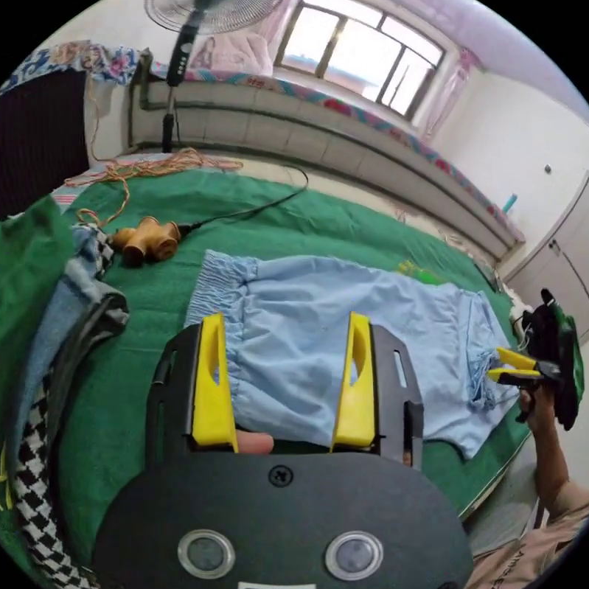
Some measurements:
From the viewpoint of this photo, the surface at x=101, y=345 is 7.2 in away.
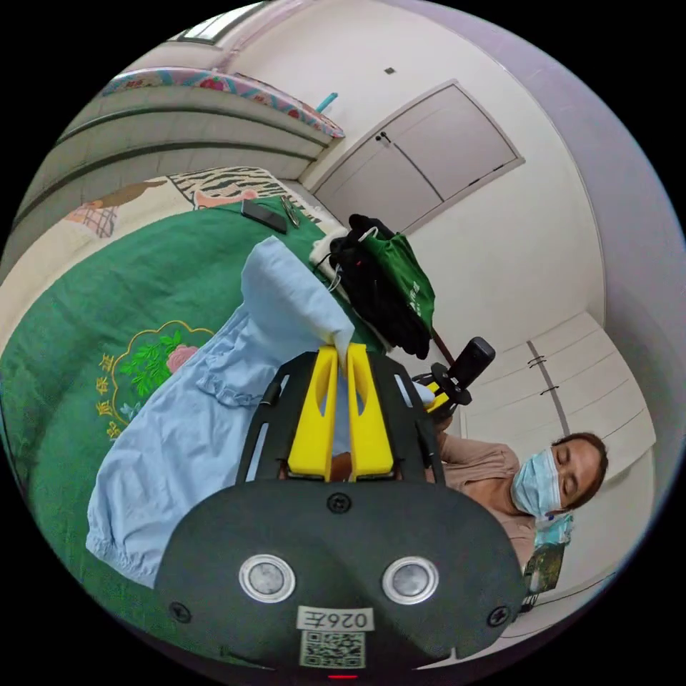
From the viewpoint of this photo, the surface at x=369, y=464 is 2.5 in away.
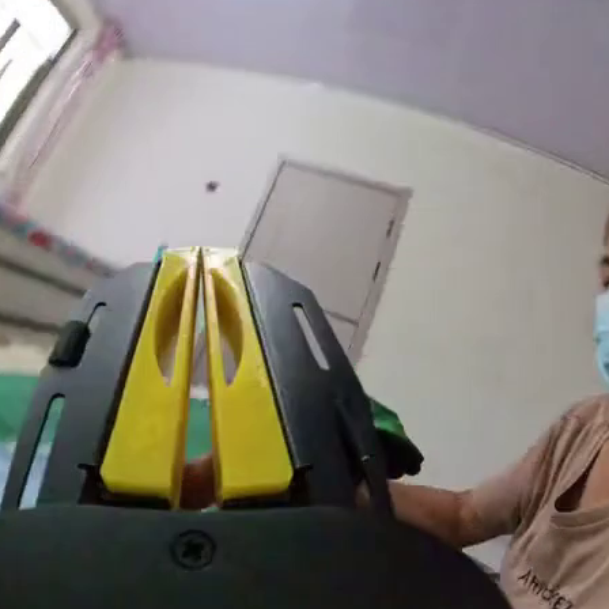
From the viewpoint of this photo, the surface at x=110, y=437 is 2.6 in away.
